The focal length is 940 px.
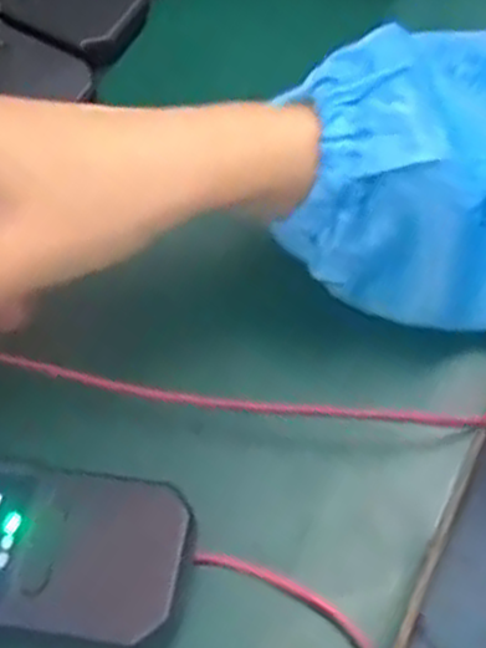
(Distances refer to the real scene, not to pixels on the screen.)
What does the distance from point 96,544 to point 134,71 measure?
0.263 metres

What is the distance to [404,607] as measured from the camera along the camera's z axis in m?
0.336

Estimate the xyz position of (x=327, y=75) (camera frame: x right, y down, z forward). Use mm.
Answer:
(30, -88, 325)

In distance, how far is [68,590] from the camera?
1.036 feet

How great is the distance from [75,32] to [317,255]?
0.186 metres

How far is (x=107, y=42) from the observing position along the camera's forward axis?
17.37 inches

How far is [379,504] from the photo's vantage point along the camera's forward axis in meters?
0.356

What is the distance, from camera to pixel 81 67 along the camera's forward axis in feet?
1.413

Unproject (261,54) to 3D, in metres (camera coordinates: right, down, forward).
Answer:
(0.010, -0.141, 0.482)

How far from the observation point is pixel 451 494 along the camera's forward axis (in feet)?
1.173

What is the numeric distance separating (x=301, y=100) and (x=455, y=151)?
6.0 centimetres

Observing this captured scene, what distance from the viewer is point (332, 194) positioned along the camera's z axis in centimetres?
31.6

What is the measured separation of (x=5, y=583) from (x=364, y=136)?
0.187 m

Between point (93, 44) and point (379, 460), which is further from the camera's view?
point (93, 44)

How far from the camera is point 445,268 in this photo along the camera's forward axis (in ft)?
1.140

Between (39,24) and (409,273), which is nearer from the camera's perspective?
(409,273)

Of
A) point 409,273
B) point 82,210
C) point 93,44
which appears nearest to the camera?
point 82,210

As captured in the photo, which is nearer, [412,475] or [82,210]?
[82,210]

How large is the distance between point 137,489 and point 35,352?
13.4 centimetres

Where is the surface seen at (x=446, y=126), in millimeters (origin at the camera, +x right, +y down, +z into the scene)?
(68, -66, 310)

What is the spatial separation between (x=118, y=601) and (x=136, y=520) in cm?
2.6

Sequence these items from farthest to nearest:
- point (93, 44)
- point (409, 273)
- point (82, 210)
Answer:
point (93, 44), point (409, 273), point (82, 210)

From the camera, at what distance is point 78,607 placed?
313 mm
